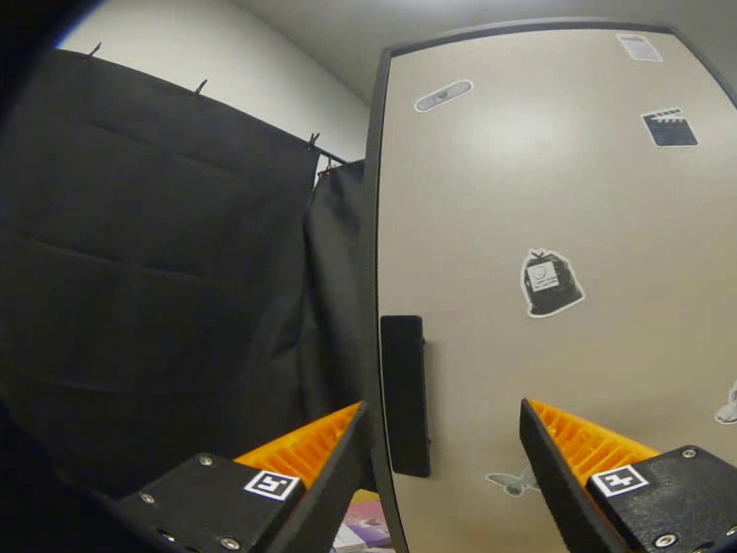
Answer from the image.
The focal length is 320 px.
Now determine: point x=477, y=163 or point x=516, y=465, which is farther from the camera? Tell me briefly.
Point x=477, y=163 is further away.
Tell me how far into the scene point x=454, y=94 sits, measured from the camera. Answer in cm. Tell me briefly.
Maybe 23.8 cm.
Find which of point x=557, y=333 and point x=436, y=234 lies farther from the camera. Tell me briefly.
Point x=436, y=234, by depth.
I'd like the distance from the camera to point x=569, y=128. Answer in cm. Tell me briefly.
17.9 cm or so.
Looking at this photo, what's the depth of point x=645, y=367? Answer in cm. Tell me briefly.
13.4 cm, roughly.
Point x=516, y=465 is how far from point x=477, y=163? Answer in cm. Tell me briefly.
approx 26.2 cm
